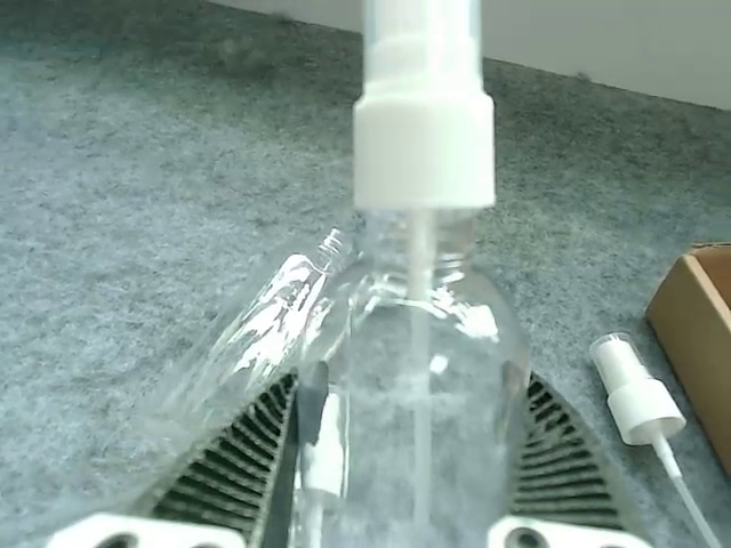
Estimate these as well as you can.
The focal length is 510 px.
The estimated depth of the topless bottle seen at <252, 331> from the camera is 9.0 in.
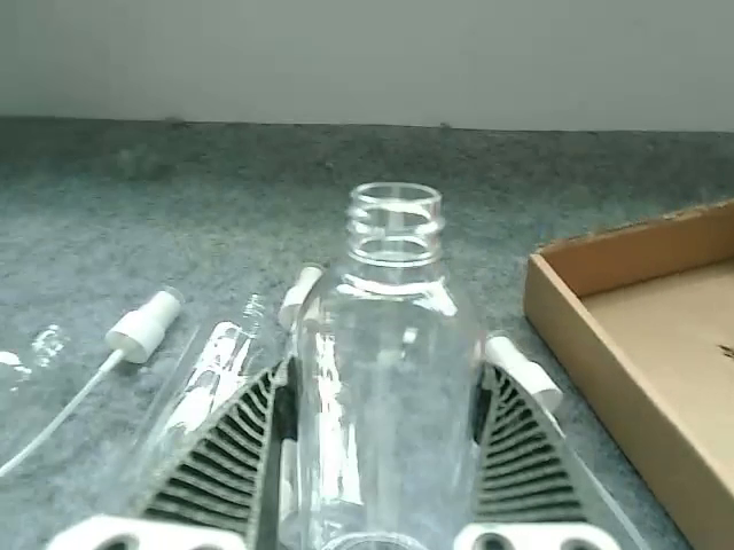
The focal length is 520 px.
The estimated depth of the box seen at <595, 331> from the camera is 8.5 in.
